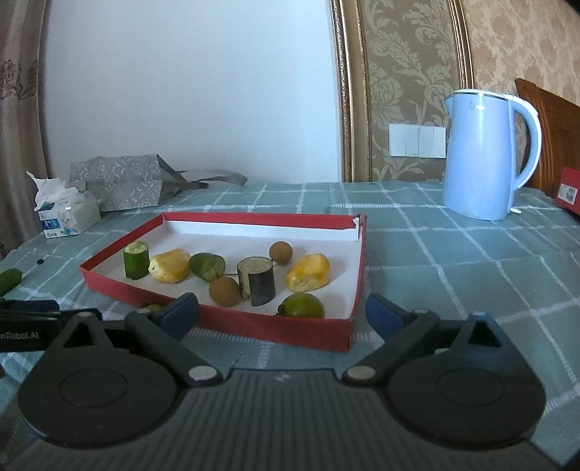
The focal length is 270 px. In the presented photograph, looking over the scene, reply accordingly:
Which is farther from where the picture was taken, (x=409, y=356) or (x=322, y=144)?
(x=322, y=144)

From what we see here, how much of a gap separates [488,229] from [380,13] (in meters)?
0.613

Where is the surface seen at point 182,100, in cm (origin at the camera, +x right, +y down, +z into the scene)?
(-31.8, -41.4, 75.7)

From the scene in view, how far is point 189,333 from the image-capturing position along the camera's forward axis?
21.7cm

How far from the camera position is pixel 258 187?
64.4 centimetres

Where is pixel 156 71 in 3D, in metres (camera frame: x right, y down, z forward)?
(-0.420, -0.530, 0.721)

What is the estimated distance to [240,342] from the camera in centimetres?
20.7

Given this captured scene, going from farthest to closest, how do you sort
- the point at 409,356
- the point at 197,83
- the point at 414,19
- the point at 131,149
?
the point at 131,149
the point at 197,83
the point at 414,19
the point at 409,356

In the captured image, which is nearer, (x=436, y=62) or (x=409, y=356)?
(x=409, y=356)

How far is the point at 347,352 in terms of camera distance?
0.188 metres

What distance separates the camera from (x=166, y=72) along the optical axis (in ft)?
2.366

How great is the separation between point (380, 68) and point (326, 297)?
631 millimetres

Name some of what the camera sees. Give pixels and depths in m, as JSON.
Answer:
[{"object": "checked-cloth table", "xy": [452, 253], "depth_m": 0.302}, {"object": "kettle", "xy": [482, 155], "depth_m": 0.370}]

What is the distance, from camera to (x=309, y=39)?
649 millimetres

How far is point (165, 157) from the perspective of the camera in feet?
2.735

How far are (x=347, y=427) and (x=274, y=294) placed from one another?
0.726 feet

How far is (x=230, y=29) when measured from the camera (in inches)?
25.73

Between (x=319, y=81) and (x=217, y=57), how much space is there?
0.323m
